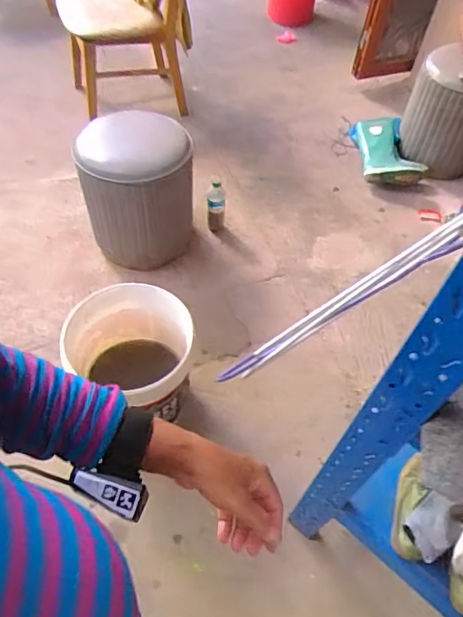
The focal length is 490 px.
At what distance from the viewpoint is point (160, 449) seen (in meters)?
0.450

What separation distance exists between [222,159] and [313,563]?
1.542m

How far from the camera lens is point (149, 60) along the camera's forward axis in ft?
6.920

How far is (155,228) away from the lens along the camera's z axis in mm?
1587

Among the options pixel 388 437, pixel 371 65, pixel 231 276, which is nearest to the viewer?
pixel 388 437

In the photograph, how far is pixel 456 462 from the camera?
0.572 m

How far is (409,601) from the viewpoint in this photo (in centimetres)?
113.4

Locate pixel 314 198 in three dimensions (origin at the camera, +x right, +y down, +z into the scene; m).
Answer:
(0.333, -0.442, 1.979)

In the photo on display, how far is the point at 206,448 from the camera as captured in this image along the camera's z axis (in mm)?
453

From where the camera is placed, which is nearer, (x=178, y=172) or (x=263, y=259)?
(x=178, y=172)

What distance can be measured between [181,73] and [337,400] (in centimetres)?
166.4

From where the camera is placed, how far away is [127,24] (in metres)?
2.001

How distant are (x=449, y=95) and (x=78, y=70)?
156.2 centimetres

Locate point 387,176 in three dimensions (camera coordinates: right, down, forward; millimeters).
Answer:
(648, -550, 2054)

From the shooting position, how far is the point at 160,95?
7.442ft

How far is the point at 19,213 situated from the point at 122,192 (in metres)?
0.682

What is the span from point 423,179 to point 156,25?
1302 mm

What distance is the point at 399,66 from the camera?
7.975 ft

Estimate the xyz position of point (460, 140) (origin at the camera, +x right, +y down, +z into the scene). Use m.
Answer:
(0.947, -0.692, 2.040)

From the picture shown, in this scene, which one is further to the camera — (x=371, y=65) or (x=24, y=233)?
(x=371, y=65)

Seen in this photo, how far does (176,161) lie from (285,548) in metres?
1.170

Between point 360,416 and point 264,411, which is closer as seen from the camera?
point 360,416

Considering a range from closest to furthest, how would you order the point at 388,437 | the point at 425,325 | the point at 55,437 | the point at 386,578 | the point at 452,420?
the point at 55,437, the point at 425,325, the point at 452,420, the point at 388,437, the point at 386,578
